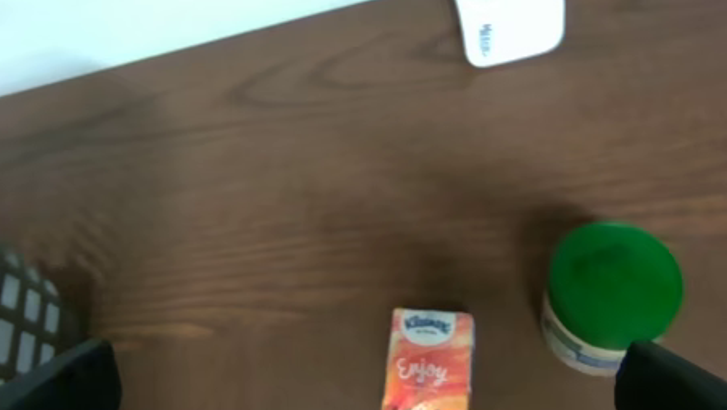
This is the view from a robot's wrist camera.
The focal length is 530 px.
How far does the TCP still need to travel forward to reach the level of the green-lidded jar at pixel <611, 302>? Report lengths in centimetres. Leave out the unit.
14.7

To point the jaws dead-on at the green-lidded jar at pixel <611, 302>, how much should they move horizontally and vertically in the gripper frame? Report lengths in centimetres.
right: 13.0, then down: 10.3

